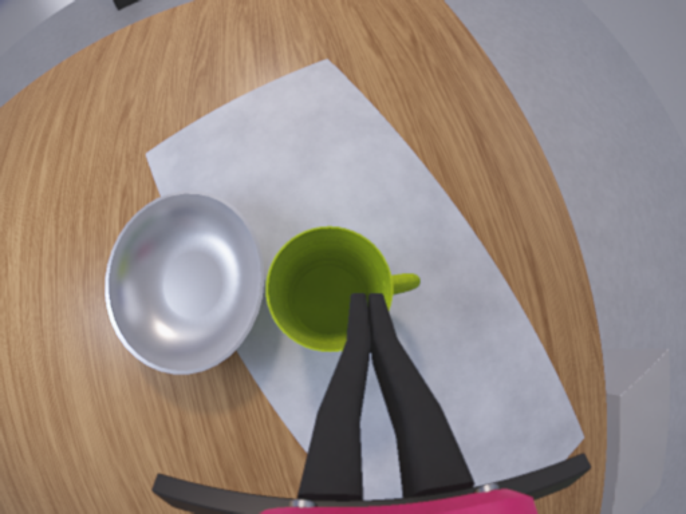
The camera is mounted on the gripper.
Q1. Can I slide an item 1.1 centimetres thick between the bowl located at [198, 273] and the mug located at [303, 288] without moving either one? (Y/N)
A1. Y.

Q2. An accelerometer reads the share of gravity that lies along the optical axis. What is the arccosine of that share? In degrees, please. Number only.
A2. 13

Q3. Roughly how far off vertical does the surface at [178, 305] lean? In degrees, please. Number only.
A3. 90

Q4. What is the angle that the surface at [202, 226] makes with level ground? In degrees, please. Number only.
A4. 34

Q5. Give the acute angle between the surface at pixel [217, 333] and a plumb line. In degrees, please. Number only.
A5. 56

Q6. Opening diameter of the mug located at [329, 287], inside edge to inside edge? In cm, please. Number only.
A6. 7.1

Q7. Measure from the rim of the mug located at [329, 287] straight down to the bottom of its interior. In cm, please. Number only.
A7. 9.4

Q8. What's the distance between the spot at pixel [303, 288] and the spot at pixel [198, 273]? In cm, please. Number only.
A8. 10.2

